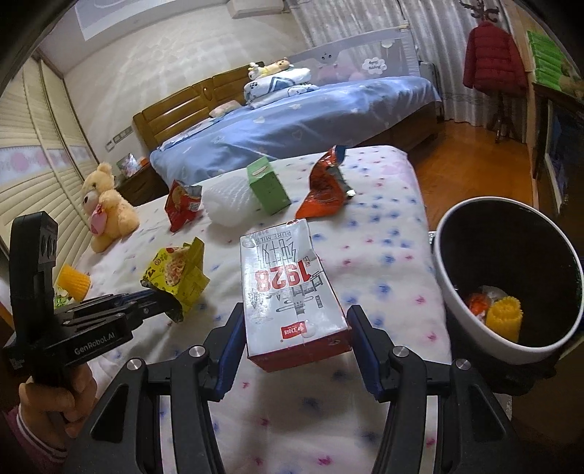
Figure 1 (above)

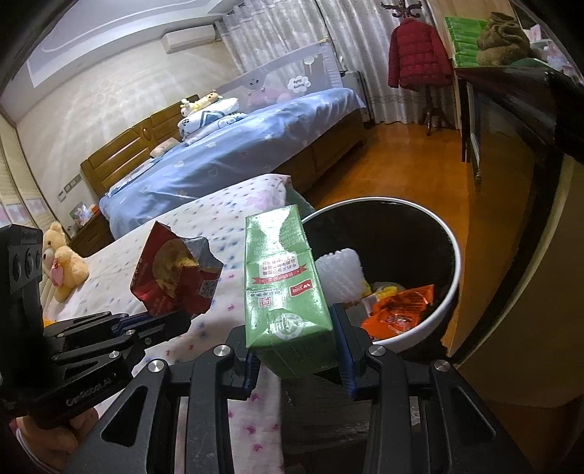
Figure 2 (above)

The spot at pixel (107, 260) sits 41.6 centimeters from the camera.
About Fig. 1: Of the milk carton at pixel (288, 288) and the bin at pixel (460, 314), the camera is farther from the bin.
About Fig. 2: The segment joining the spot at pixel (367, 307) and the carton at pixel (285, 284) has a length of 16.7 centimeters.
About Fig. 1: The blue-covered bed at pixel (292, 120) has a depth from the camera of 65.3 centimeters.
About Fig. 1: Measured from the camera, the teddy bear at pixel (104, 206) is 38.5 centimeters away.
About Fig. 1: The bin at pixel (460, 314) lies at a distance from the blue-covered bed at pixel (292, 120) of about 71.6 centimeters.
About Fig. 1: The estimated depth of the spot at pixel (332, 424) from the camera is 9.6 centimeters.
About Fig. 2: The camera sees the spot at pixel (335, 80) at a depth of 142.0 centimeters.
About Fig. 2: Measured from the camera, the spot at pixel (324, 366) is 9.4 centimeters away.
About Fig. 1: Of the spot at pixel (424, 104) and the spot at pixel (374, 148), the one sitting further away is the spot at pixel (424, 104).
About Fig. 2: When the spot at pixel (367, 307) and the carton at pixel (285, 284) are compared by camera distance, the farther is the spot at pixel (367, 307).
